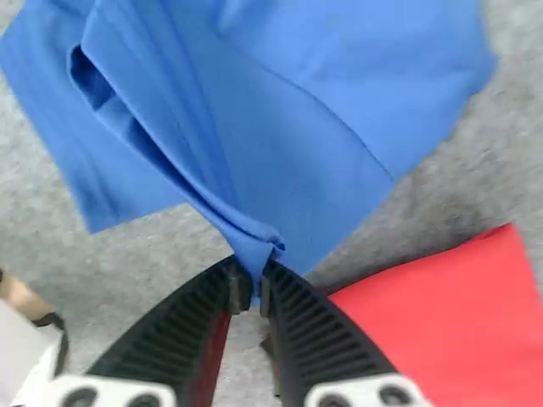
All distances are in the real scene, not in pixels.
point (249, 124) to point (326, 211) straight line	6.6 cm
closer to viewer point (249, 124) vs point (307, 361)	Point (307, 361)
measured distance point (508, 50) to point (461, 199)	8.7 cm
point (461, 199) camera distance	23.8 cm
